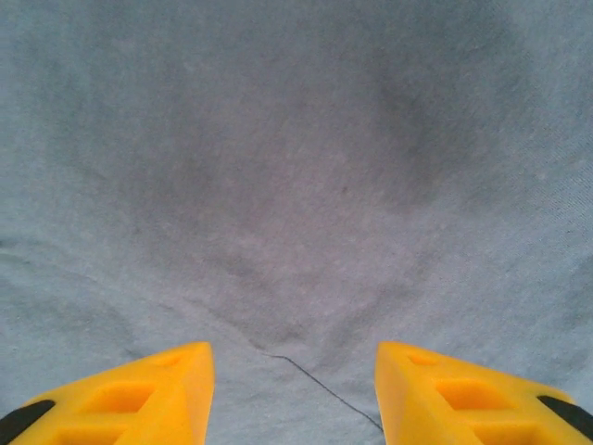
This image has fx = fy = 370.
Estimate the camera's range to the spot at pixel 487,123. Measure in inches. roughly 4.5 in
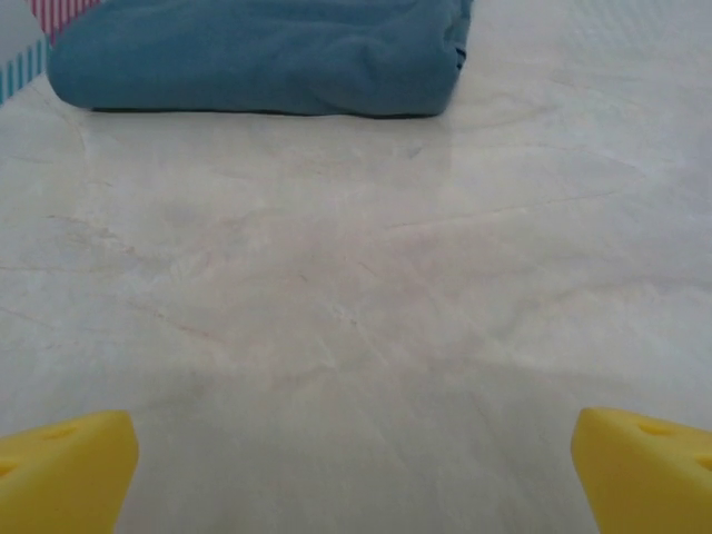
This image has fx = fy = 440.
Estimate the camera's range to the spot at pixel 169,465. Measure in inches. roughly 4.9 in
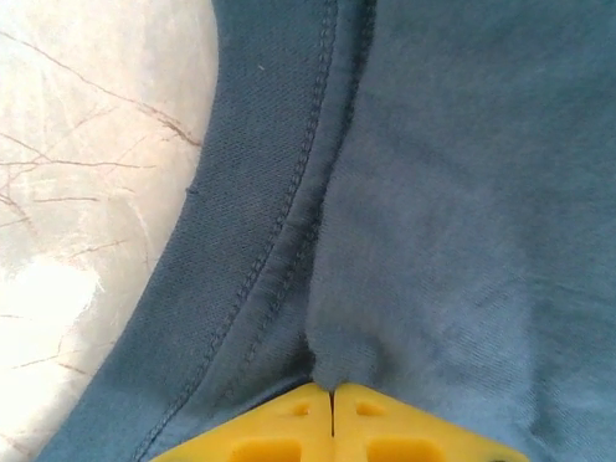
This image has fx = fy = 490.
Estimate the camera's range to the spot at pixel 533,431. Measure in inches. roughly 4.4 in
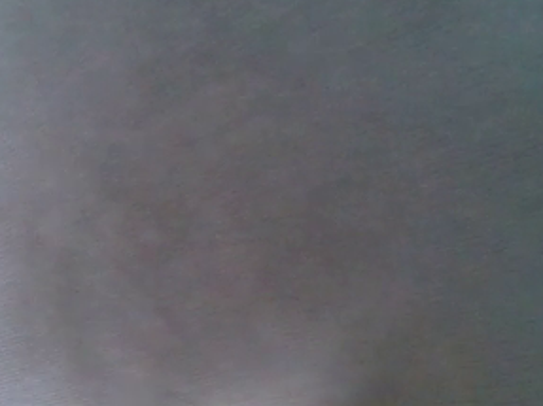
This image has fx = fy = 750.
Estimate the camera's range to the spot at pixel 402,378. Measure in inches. roughly 3.5 in
